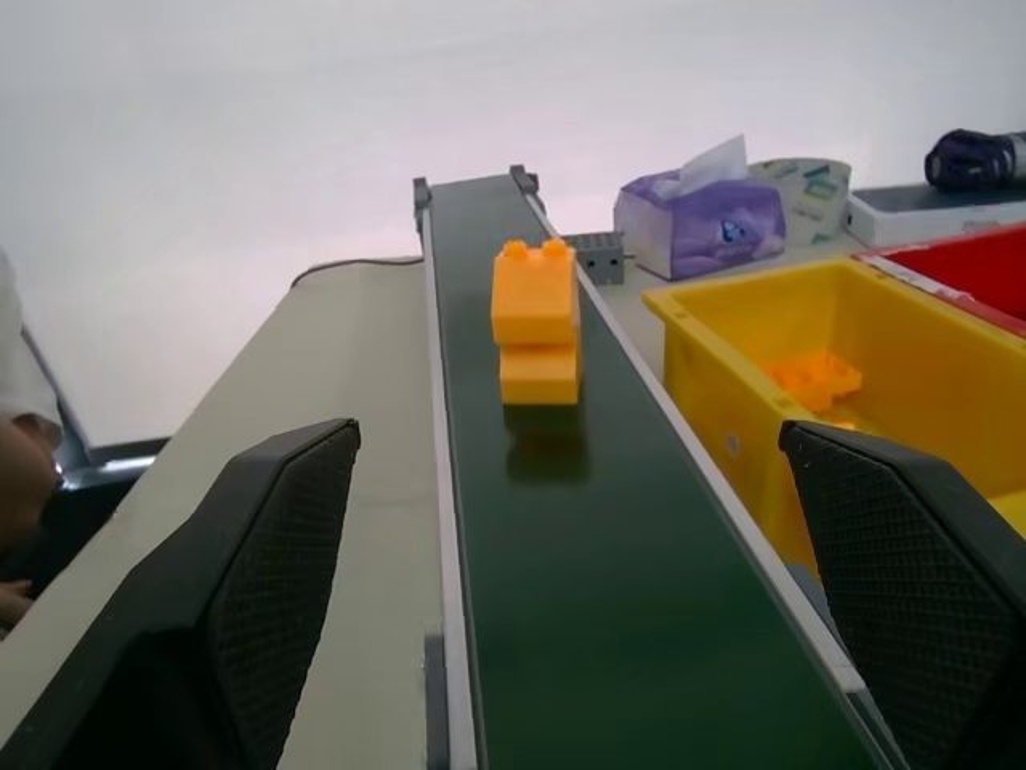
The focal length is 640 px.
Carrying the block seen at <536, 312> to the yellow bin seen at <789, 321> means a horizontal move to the right in the frame.
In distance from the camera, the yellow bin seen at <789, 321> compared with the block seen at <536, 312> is farther.
